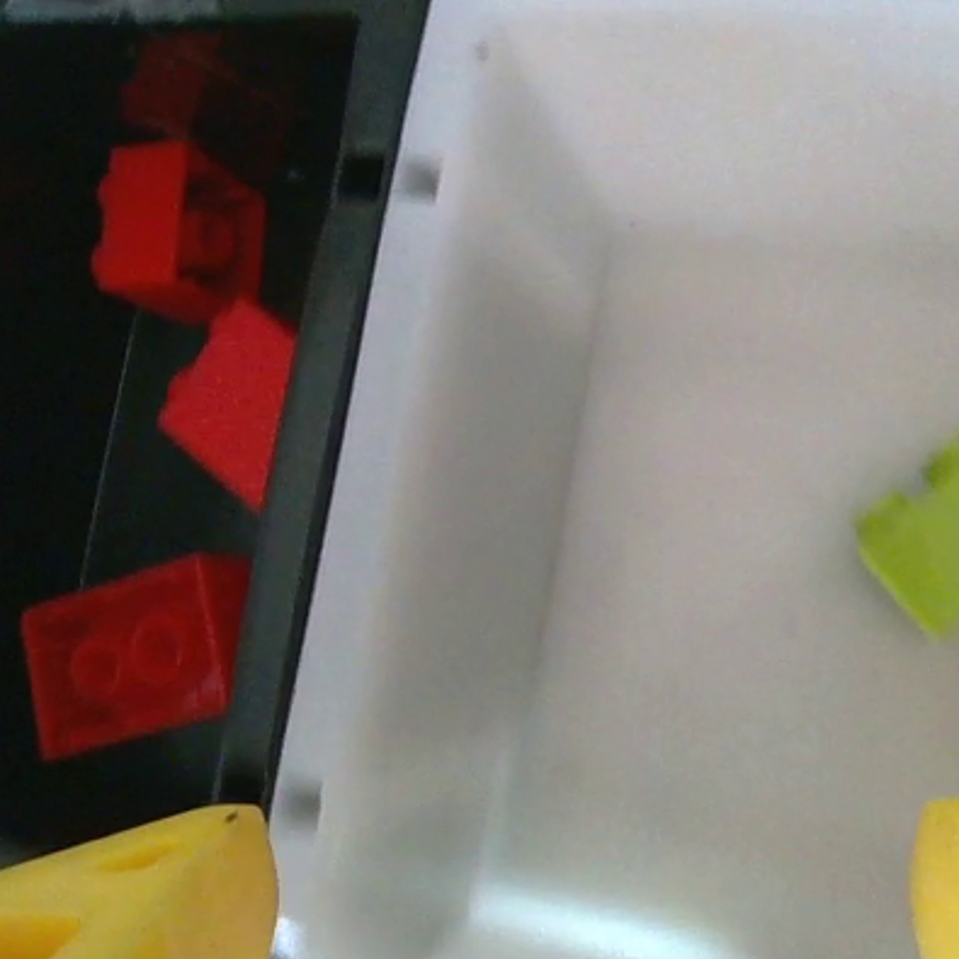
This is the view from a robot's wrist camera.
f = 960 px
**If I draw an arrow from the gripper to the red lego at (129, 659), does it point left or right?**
left

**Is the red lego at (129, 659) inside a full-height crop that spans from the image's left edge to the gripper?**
yes

